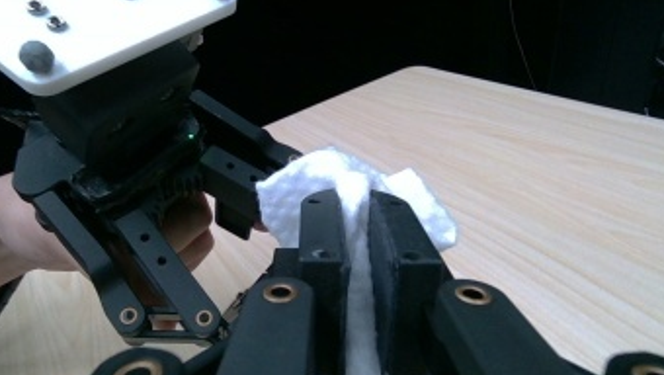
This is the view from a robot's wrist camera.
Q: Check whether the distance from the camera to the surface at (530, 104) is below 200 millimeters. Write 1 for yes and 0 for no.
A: 0
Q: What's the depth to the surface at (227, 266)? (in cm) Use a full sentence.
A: Along the camera's viewing axis, the surface at (227, 266) is 33.6 centimeters out.
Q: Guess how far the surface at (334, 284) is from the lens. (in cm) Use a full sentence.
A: The camera sees the surface at (334, 284) at a depth of 7.1 centimeters.
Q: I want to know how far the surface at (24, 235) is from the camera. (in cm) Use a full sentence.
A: The surface at (24, 235) is at a depth of 17.3 centimeters.
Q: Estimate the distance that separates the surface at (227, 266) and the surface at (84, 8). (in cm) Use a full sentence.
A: In the real scene, the surface at (227, 266) and the surface at (84, 8) are separated by 25.7 centimeters, point to point.
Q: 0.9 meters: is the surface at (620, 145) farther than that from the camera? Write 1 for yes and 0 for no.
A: 0
